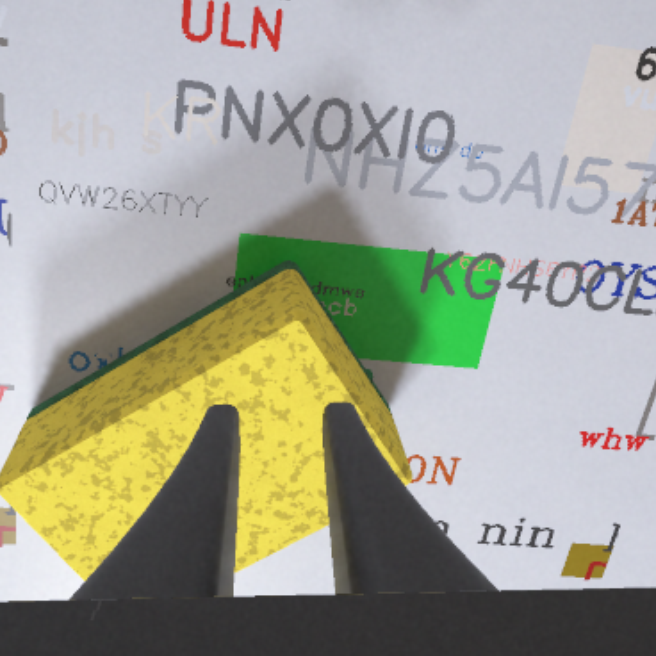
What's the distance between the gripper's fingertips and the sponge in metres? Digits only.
0.078
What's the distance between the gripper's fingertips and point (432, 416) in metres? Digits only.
0.136
